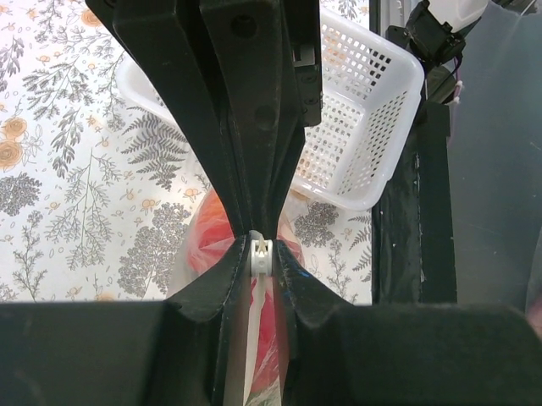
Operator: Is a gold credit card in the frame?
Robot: no
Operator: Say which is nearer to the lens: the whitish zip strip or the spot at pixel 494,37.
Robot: whitish zip strip
